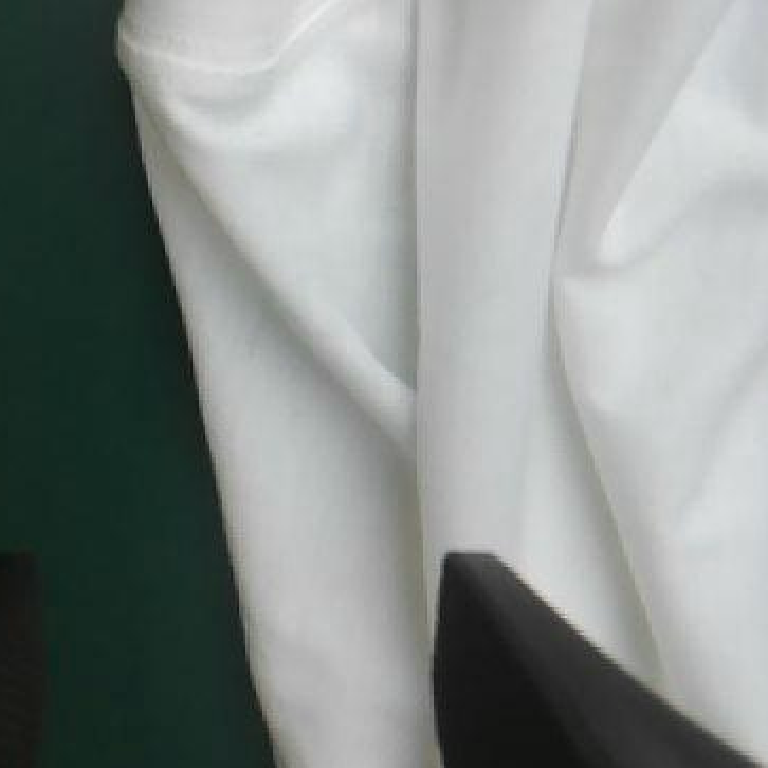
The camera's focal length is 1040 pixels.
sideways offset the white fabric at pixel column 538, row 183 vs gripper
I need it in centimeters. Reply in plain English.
My estimate is 5.7 centimeters right.

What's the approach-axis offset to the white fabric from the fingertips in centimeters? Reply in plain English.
9.6 centimeters ahead.

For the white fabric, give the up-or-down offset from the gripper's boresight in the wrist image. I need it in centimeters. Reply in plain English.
About 3.1 centimeters up.

